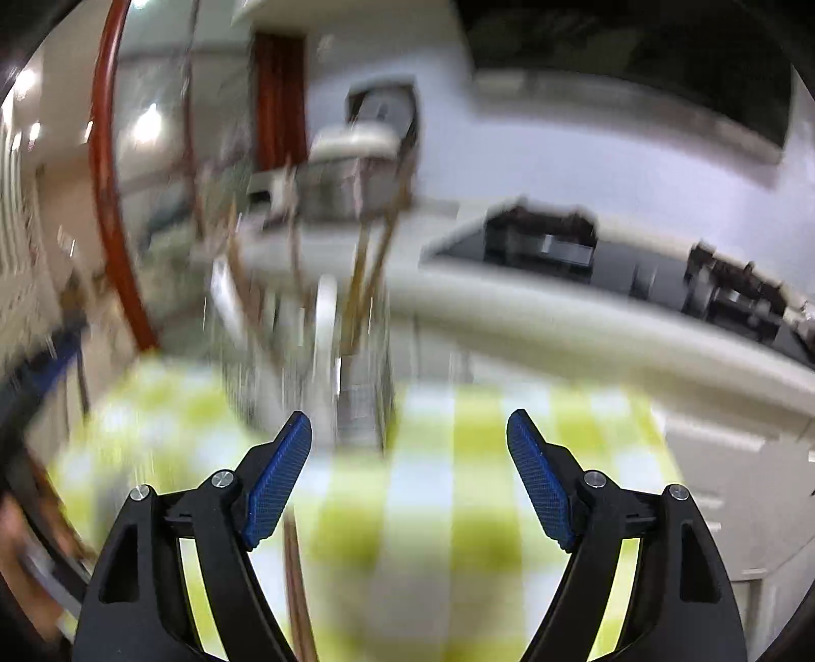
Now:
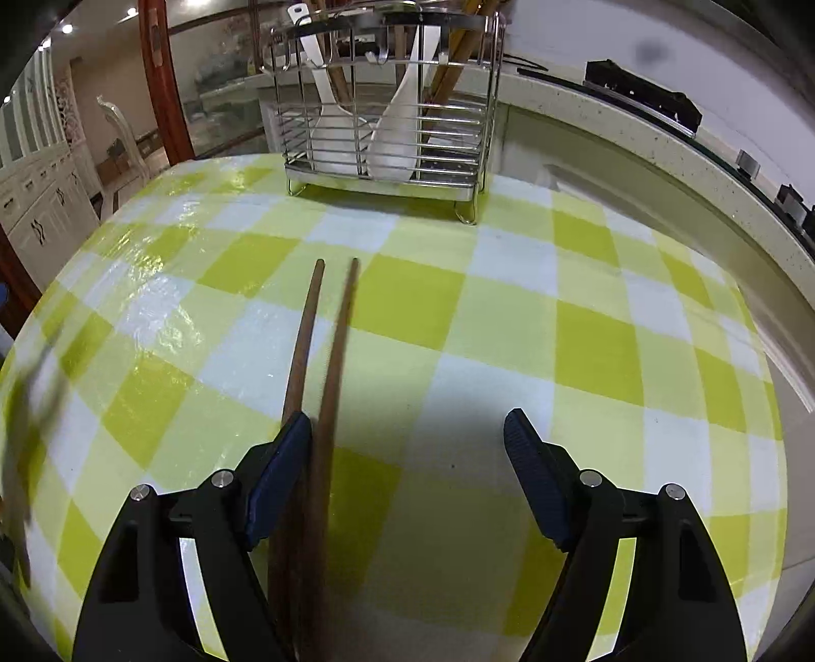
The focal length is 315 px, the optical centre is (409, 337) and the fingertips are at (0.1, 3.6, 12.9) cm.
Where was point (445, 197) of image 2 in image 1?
[360, 445]
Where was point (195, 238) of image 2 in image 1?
[172, 464]
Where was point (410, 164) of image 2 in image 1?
[331, 425]
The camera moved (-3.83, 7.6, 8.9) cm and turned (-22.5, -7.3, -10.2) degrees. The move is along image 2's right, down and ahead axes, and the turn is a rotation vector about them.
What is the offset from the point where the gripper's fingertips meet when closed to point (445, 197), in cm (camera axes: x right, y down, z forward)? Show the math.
Same point in image 1: (360, 445)
Lens distortion: too large to triangulate
Estimated depth ≈ 19.1 cm
Right of the camera ≈ 2.3 cm
Down from the camera ≈ -9.1 cm
Offset = (right, down, depth) - fingertips = (2.3, -9.1, 19.1) - (0.1, 3.6, 12.9) = (2.2, -12.7, 6.2) cm
Between the fingers? no
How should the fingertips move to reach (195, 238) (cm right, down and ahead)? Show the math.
Same point in image 1: (172, 464)
Lens distortion: too large to triangulate
Estimated depth ≈ 21.0 cm
Right of the camera ≈ -17.9 cm
Down from the camera ≈ -8.3 cm
Offset = (right, down, depth) - fingertips = (-17.9, -8.3, 21.0) - (0.1, 3.6, 12.9) = (-18.0, -11.9, 8.1) cm
Between the fingers? no
